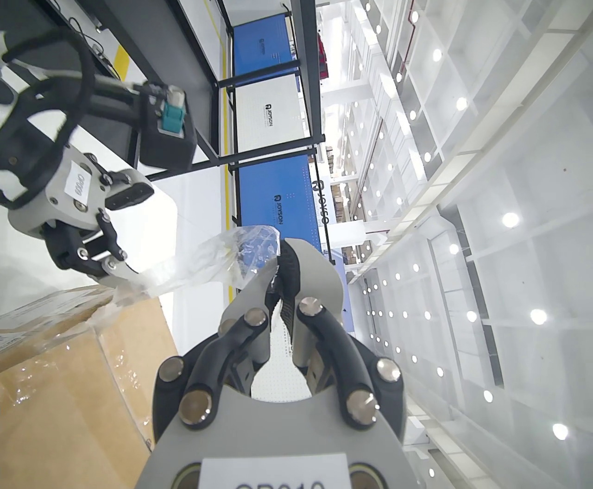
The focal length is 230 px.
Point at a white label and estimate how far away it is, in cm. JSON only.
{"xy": [79, 178], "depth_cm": 17.4}
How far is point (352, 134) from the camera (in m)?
5.34
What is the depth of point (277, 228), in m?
2.70
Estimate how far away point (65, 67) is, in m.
0.59
